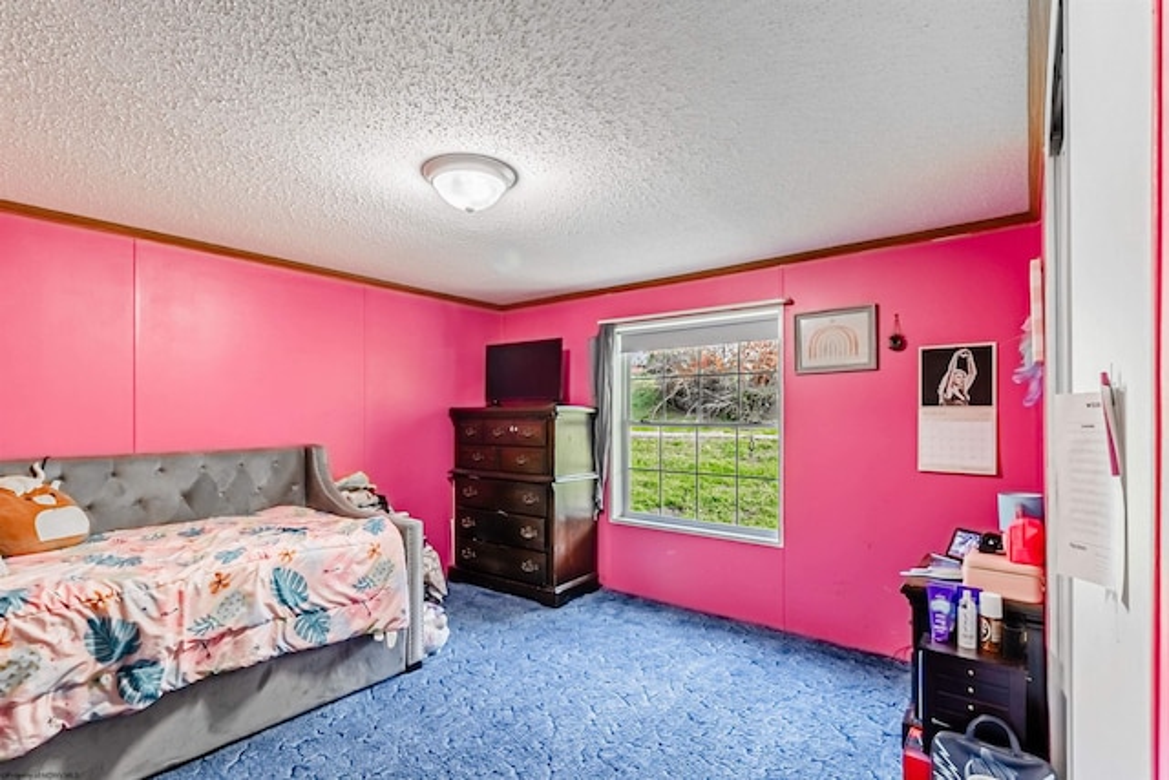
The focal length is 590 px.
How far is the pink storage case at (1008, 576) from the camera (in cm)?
197.6
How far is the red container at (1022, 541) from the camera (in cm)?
202.5
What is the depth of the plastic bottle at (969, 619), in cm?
196.3
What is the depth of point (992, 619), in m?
1.936
